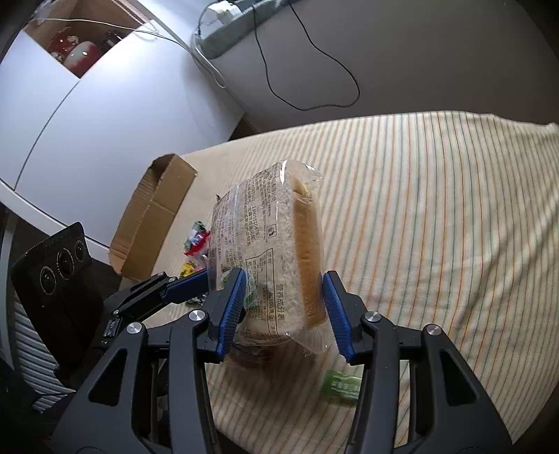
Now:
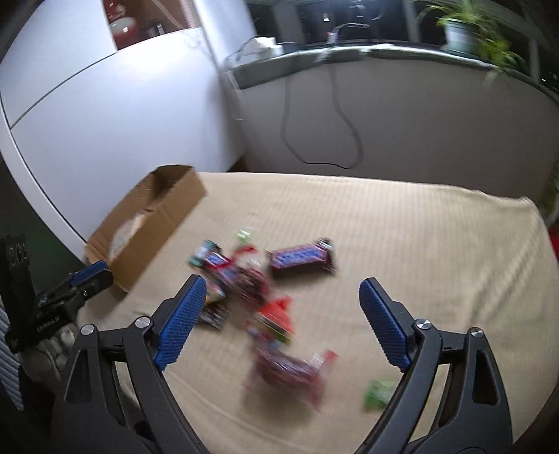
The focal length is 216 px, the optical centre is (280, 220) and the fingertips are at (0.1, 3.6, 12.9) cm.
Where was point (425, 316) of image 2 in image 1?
[408, 298]
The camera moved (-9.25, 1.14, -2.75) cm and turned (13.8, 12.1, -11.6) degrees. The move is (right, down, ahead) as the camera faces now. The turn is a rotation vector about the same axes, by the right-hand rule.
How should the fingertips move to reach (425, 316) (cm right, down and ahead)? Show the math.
Same point in image 1: (408, 298)
Lens distortion: too large to triangulate
Estimated depth ≈ 15.9 cm
Right of the camera ≈ 14.1 cm
Down from the camera ≈ 9.4 cm
Offset = (right, down, depth) - fingertips = (14.1, 9.4, 15.9) - (0.1, 3.6, 12.9) = (14.0, 5.8, 3.0) cm
Between the fingers? no
